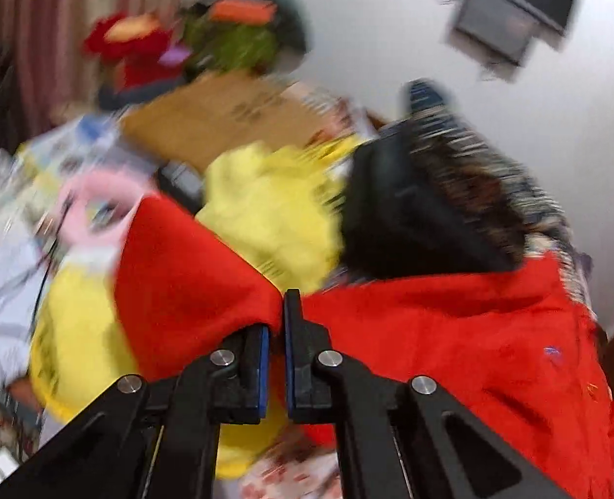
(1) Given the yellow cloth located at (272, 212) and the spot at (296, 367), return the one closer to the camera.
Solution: The spot at (296, 367)
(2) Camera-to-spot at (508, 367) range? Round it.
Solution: 26 cm
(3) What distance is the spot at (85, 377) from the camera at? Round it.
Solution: 16 cm
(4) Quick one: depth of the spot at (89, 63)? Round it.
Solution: 79 cm
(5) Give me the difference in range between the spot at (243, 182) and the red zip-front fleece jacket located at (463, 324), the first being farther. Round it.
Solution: 8 cm
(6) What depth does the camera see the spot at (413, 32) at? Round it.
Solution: 110 cm
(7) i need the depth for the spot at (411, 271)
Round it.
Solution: 33 cm
